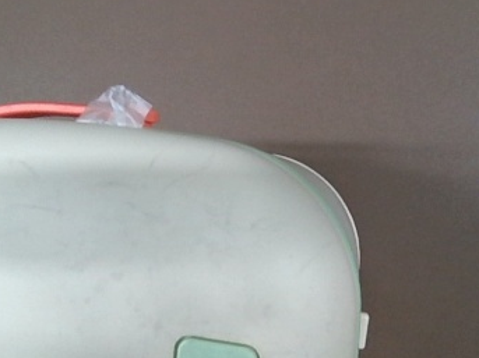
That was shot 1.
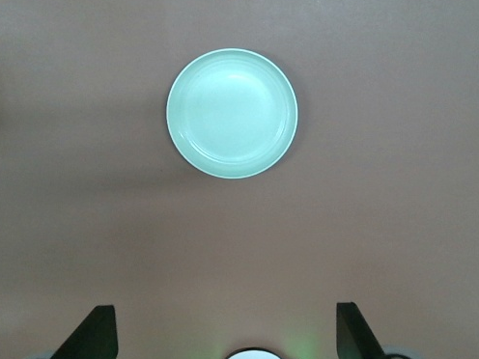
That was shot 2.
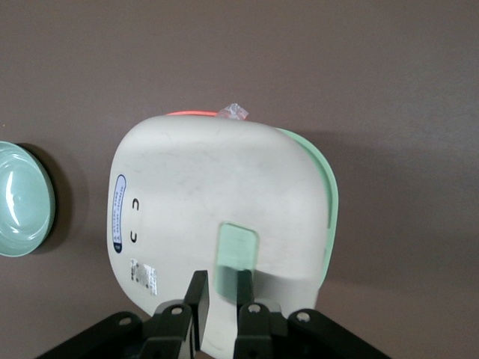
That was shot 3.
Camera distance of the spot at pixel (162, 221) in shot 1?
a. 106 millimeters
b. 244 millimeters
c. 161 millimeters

c.

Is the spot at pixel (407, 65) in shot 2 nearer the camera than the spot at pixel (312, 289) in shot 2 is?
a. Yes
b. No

a.

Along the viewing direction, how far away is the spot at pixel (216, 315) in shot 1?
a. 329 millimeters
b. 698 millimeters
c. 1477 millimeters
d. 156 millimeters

d.

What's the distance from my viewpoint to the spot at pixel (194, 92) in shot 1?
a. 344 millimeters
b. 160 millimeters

a.

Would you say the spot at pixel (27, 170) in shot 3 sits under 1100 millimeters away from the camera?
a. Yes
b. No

a.

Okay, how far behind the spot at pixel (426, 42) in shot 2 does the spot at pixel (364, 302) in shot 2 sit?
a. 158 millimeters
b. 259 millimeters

a.

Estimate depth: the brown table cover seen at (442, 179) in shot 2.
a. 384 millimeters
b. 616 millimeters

b.

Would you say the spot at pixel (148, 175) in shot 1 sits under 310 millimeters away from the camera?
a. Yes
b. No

a.

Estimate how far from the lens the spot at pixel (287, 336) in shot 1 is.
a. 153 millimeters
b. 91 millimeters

a.

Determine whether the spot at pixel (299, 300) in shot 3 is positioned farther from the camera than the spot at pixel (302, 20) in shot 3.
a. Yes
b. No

b.

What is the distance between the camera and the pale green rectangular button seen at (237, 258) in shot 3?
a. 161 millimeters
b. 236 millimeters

a.

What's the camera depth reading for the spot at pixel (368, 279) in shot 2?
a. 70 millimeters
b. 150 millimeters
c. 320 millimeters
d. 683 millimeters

d.

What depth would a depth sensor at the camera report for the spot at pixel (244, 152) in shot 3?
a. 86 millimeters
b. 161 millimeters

b.

